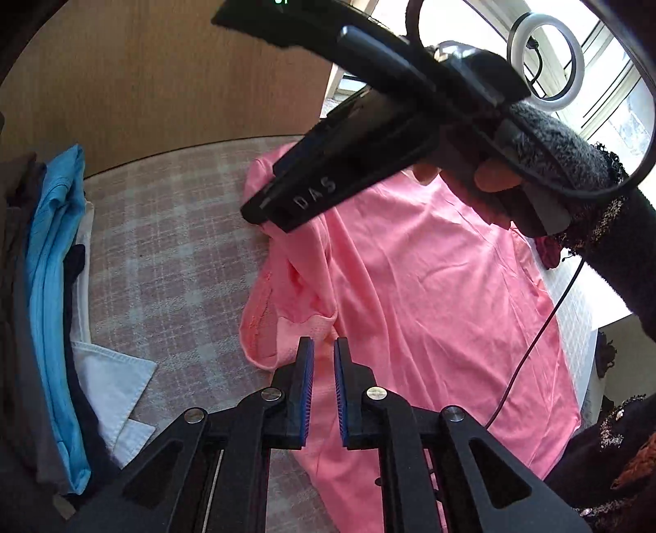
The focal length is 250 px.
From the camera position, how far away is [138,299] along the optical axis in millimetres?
138

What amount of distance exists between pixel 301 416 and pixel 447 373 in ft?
0.554

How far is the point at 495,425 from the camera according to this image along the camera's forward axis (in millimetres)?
182

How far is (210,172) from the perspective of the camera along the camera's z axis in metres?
0.198

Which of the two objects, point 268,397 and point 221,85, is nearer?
point 268,397

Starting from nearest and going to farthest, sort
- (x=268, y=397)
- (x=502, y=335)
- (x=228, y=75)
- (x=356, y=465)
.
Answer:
(x=268, y=397) → (x=356, y=465) → (x=228, y=75) → (x=502, y=335)

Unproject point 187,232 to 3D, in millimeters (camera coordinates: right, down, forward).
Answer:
(-105, -34, 169)

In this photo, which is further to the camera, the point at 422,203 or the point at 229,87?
the point at 422,203

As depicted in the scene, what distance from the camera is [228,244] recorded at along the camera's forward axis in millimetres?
176

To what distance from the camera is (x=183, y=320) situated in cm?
14.5

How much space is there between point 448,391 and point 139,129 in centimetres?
37.0

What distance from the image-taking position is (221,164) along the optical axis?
0.677ft

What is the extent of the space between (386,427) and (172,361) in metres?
0.134

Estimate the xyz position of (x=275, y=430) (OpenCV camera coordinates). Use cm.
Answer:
(-1.4, 4.4, 6.2)

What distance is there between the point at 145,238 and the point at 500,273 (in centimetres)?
38.7

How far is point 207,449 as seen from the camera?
0.055 metres

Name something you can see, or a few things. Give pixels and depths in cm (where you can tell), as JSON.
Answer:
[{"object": "checked cover", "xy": [172, 246], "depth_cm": 16.1}, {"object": "white garment", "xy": [110, 381]}, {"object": "pink shirt", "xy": [431, 287], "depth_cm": 21.9}, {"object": "black cable", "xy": [535, 340]}, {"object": "ring light", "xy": [545, 62]}]

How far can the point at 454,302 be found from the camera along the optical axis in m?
0.222
